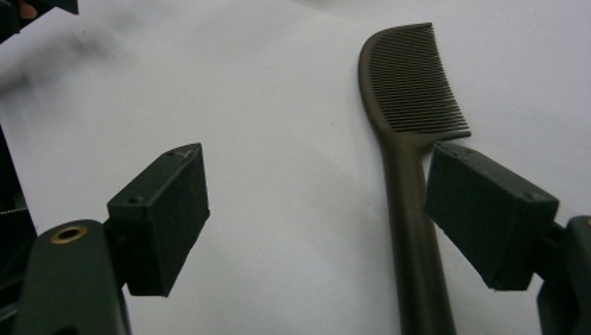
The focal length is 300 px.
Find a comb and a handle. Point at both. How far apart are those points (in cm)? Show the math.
Comb: pixel (416, 117), depth ≈ 16.5 cm
Handle: pixel (424, 300), depth ≈ 11.4 cm
Gap across the image ≈ 7.9 cm
Depth gap = 16.5 − 11.4 = 5.1 cm
Distance = √(gap across the image² + depth gap²) = √(7.9² + 5.1²) = 9.4 cm
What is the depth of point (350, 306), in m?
0.130
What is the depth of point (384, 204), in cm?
15.1
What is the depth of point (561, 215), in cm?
12.5
